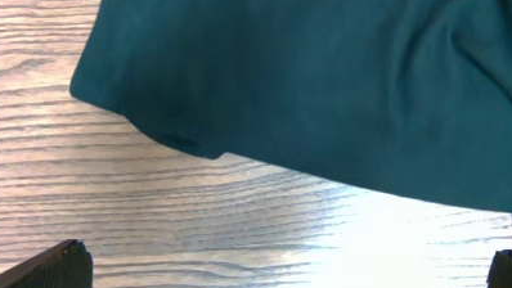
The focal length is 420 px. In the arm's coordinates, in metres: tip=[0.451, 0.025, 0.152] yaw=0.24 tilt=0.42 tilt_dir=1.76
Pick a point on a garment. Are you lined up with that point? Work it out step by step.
Garment: pixel (358, 34)
Going straight down, the gripper lands at: (283, 163)
Error right in the image ≈ 0.043 m
Error up in the image ≈ 0.078 m
Image right, in the arm's axes = (cos(yaw), sin(yaw)) = (cos(0.24), sin(0.24)) = (0.971, 0.238)
Image up, in the arm's axes = (-sin(yaw), cos(yaw)) = (-0.238, 0.971)
Move = error right × image right + error up × image up = 0.043 × (0.971, 0.238) + 0.078 × (-0.238, 0.971) = (0.023, 0.086) m
Goal = tip + move = (0.451, 0.025) + (0.023, 0.086) = (0.474, 0.111) m
Distance to move = √(0.023² + 0.086²) = 0.089 m
Lined up (within 0.02 m)? 0.089 ≥ 0.02, so no
